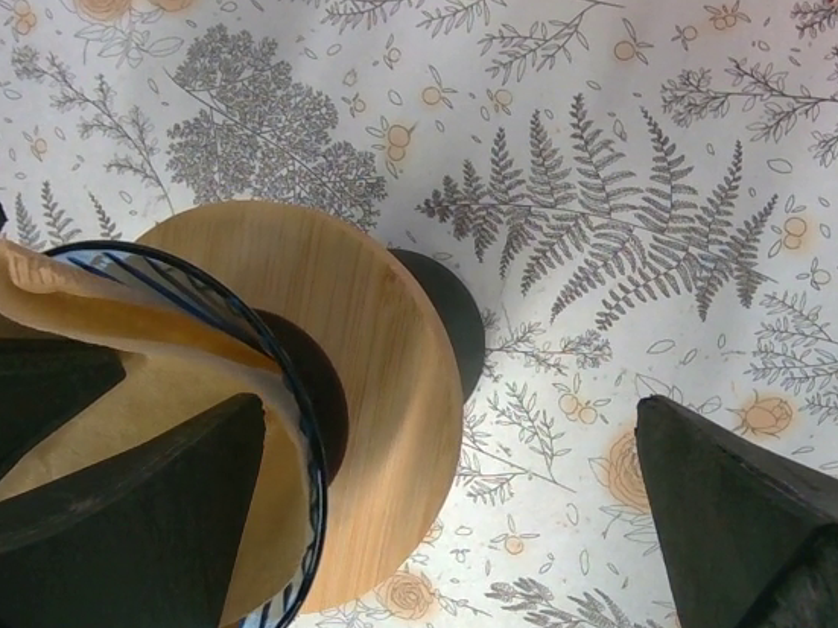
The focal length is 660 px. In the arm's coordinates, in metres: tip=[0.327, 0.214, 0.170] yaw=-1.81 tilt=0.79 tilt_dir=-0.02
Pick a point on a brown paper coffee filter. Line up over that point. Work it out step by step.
Brown paper coffee filter: pixel (12, 295)
Where the gripper would land: (470, 386)
Gap right in the image ≈ -0.069 m
Gap up in the image ≈ 0.027 m
Image right, in the arm's axes = (cos(yaw), sin(yaw)) = (cos(-1.81), sin(-1.81)) = (-0.237, -0.972)
Image up, in the arm's axes = (-sin(yaw), cos(yaw)) = (0.972, -0.237)
Move = gap right * image right + gap up * image up = -0.069 * (-0.237, -0.972) + 0.027 * (0.972, -0.237) = (0.043, 0.061) m
Goal = tip + move = (0.327, 0.214) + (0.043, 0.061) = (0.370, 0.275) m
Distance to move = sqrt(0.043^2 + 0.061^2) = 0.075 m
Lined up to begin with (within 0.02 m)? 0.075 >= 0.02, so no
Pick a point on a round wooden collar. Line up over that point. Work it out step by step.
Round wooden collar: pixel (304, 266)
Where the gripper would land: (470, 386)
Gap right in the image ≈ -0.044 m
Gap up in the image ≈ 0.032 m
Image right, in the arm's axes = (cos(yaw), sin(yaw)) = (cos(-1.81), sin(-1.81)) = (-0.237, -0.972)
Image up, in the arm's axes = (-sin(yaw), cos(yaw)) = (0.972, -0.237)
Move = gap right * image right + gap up * image up = -0.044 * (-0.237, -0.972) + 0.032 * (0.972, -0.237) = (0.042, 0.035) m
Goal = tip + move = (0.327, 0.214) + (0.042, 0.035) = (0.369, 0.249) m
Distance to move = sqrt(0.042^2 + 0.035^2) = 0.055 m
Lined up to begin with (within 0.02 m)? 0.055 >= 0.02, so no
